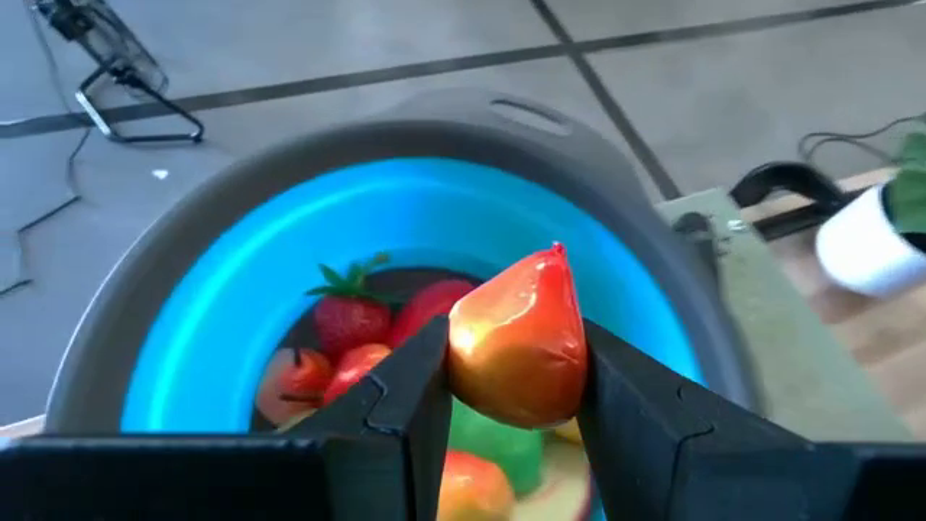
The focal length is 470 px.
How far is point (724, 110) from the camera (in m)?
2.012
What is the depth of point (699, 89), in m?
2.068
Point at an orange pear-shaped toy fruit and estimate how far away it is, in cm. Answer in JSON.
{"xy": [518, 356], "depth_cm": 8.2}
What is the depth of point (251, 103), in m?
1.632
